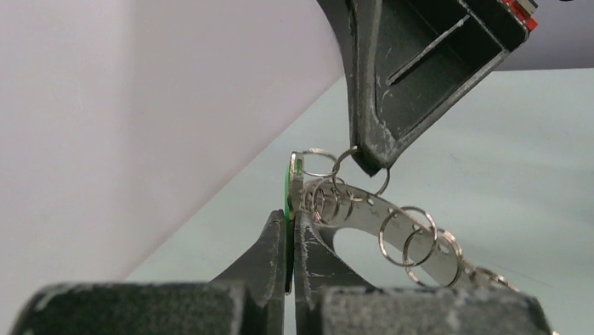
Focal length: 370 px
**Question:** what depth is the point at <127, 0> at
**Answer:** 62.1 centimetres

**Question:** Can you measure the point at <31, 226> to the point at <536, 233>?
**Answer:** 72.3 centimetres

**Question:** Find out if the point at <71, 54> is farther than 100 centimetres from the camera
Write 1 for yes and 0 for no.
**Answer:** 0

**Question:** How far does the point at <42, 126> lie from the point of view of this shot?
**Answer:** 56.9 centimetres

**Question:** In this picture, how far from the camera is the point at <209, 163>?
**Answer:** 77.5 centimetres

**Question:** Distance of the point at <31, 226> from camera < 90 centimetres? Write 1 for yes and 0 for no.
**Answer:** 1

